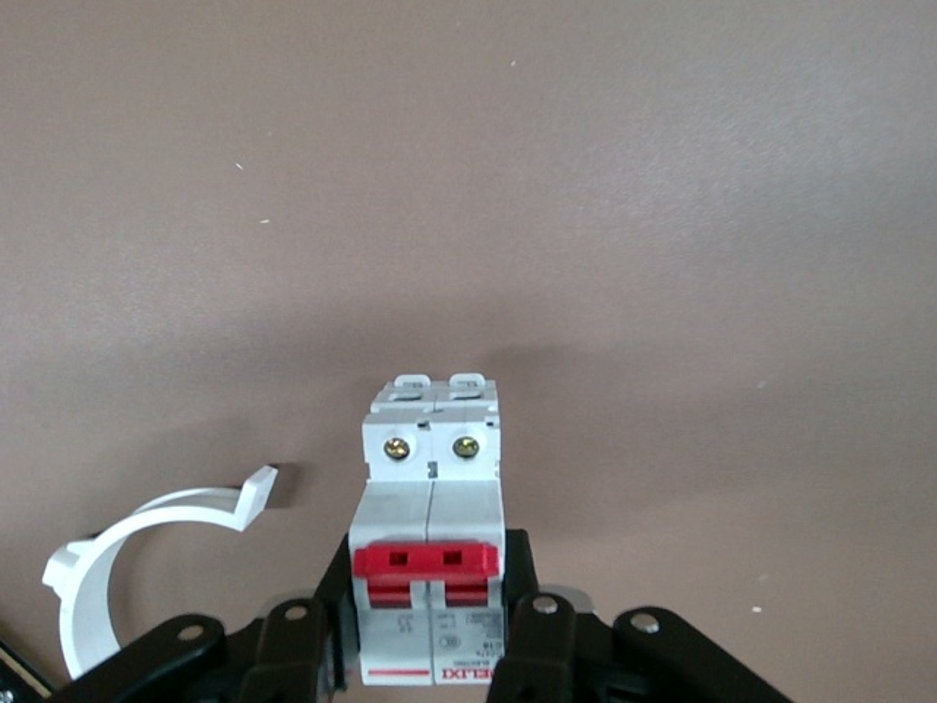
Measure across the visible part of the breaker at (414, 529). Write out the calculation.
Actual size ≈ 3.6 cm
Opposite edges: (350, 530), (504, 528)
Size in pixels = sqrt((504 - 350)^2 + (530 - 528)^2) = 154 px
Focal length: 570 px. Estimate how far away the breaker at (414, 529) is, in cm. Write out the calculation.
Distance = focal length * actual size / size in pixels = 570 * 3.6 / 154 = 13.3 cm
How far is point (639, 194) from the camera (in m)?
0.22
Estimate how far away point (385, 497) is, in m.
0.14
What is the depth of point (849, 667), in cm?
24.3
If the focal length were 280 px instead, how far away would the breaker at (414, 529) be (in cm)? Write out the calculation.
Distance = focal length * actual size / size in pixels = 280 * 3.6 / 154 = 6.5 cm
